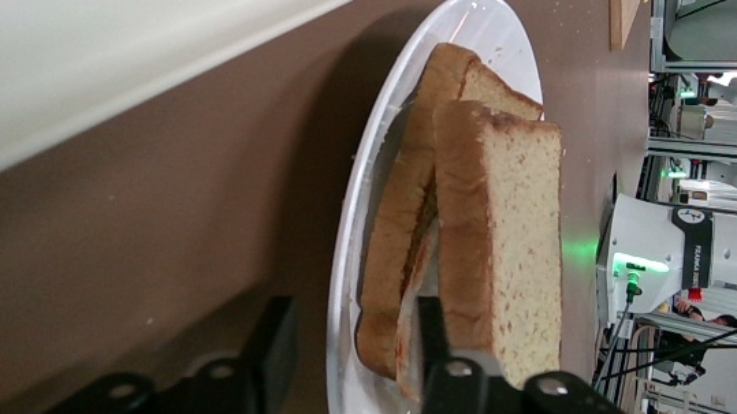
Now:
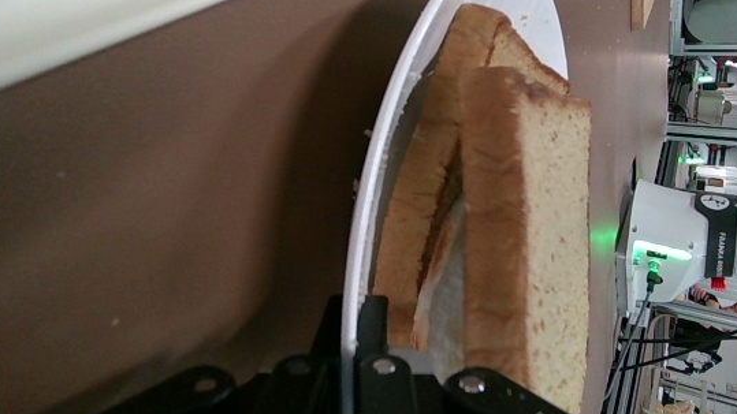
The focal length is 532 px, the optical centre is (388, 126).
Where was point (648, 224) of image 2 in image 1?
[628, 237]
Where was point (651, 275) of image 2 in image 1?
[631, 286]
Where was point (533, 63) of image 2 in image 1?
[505, 92]
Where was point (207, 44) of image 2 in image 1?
[227, 84]
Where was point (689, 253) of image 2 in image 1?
[667, 265]
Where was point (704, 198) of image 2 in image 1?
[681, 212]
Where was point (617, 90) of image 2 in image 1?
[596, 108]
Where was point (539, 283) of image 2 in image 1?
[506, 289]
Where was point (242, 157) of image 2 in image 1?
[255, 179]
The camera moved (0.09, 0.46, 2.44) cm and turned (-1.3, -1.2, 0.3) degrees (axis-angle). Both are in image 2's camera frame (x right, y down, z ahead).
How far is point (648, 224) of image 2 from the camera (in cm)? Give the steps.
In image 1: (628, 237)
Lens distortion: small
Corrected for the turn = (628, 237) rotated by (1.3, 1.2, -0.3) degrees = (641, 224)
Shift in x = 641 - 648 = -7 px, too small to triangulate
Estimated depth ≈ 77.3 cm
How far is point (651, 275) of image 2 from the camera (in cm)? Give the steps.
In image 1: (631, 286)
Lens distortion: small
Corrected for the turn = (631, 286) rotated by (1.3, 1.2, -0.3) degrees = (644, 273)
Shift in x = 644 - 651 = -7 px, too small to triangulate
Estimated depth ≈ 77.5 cm
